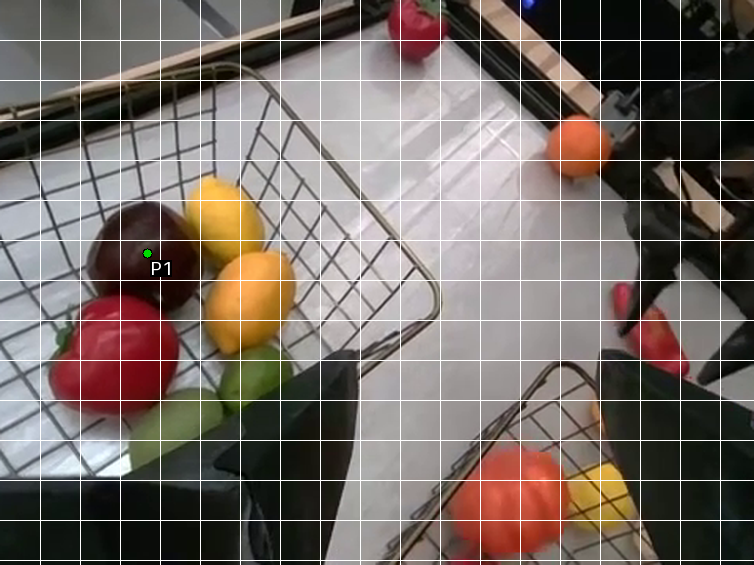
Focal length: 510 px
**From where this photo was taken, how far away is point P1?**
That's 316 mm.

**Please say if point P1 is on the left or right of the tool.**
Should be left.

